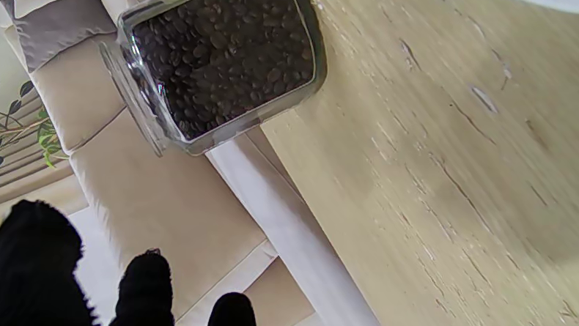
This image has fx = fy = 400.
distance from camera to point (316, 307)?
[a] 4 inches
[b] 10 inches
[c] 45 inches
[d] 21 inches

d

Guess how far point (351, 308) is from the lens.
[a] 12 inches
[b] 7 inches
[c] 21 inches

c

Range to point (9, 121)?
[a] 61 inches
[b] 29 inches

b

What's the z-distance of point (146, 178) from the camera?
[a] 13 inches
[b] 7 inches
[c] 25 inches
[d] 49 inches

c

